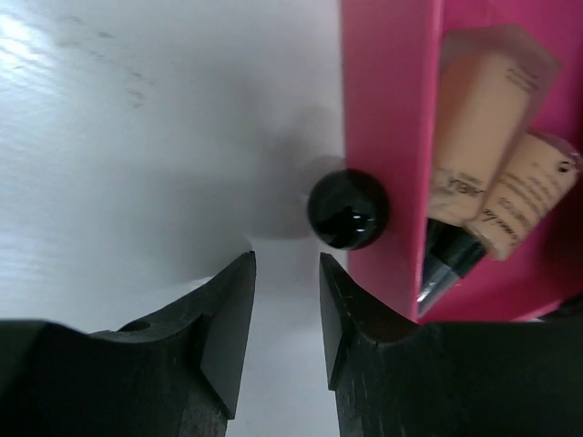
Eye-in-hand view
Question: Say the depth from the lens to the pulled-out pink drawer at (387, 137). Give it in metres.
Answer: That's 0.122 metres.

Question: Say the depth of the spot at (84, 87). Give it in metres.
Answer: That's 0.101 metres.

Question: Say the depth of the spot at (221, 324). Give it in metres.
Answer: That's 0.096 metres.

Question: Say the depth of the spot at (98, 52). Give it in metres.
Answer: That's 0.099 metres.

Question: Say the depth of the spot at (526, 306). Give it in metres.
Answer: That's 0.195 metres.

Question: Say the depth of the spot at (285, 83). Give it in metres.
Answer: That's 0.127 metres.

